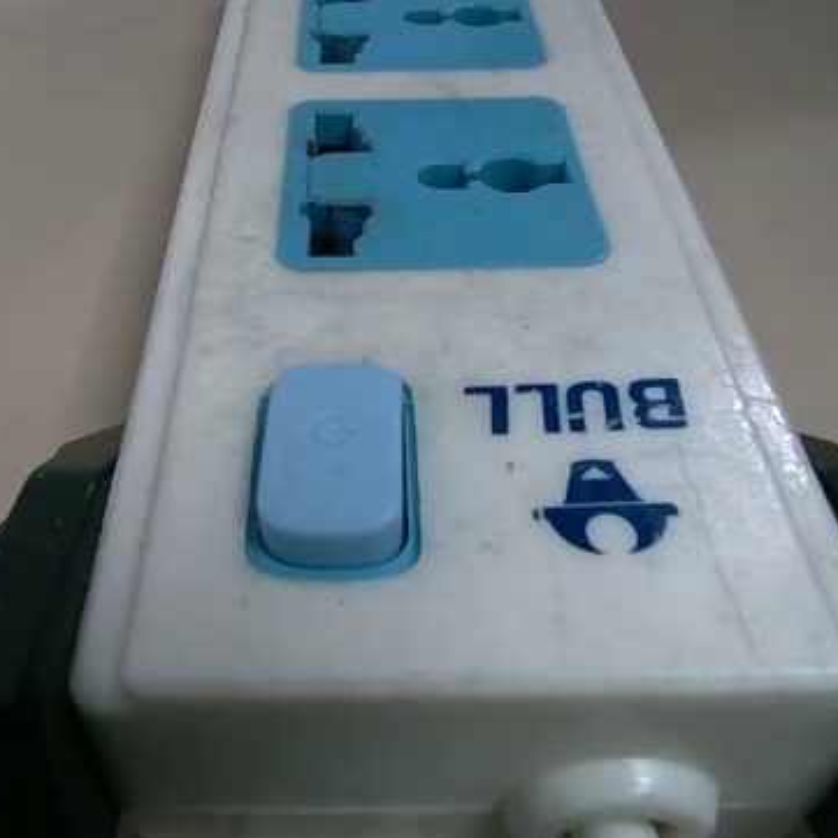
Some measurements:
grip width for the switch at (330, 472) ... 1.1 cm
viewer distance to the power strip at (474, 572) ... 6.5 cm
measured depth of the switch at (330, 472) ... 6.7 cm
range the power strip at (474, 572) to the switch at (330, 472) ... 1.2 cm
